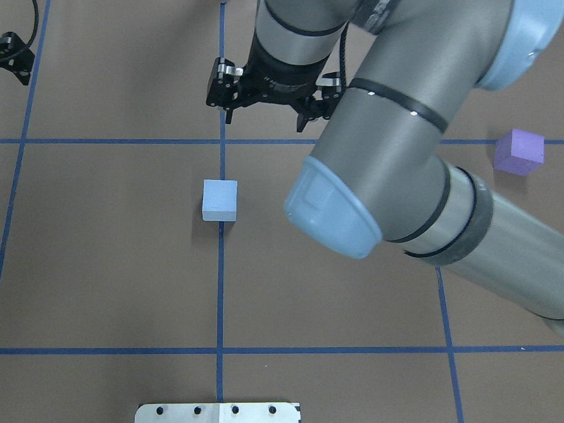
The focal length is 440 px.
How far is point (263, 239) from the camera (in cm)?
82.3
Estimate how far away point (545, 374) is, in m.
0.755
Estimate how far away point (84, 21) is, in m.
1.001
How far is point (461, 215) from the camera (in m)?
0.319
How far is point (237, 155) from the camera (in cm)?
89.4
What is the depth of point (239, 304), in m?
0.787
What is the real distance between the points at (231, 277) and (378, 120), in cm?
55.7
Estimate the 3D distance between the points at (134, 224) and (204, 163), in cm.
18.2
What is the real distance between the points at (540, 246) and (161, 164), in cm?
66.4
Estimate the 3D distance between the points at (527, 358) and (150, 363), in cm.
64.6
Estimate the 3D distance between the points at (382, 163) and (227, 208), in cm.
51.2
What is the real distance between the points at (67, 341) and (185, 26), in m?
0.695
